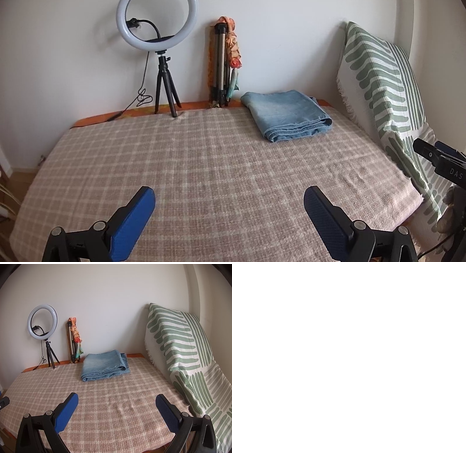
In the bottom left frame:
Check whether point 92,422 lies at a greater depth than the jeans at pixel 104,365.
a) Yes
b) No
b
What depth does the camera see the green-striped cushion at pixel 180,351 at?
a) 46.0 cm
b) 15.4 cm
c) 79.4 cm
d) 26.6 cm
a
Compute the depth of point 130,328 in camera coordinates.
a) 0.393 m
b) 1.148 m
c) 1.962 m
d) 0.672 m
d
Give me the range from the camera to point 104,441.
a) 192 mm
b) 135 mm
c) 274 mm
a
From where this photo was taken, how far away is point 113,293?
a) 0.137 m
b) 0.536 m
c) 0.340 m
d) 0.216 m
b
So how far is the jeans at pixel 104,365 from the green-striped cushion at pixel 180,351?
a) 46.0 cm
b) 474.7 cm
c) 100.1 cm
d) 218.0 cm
a
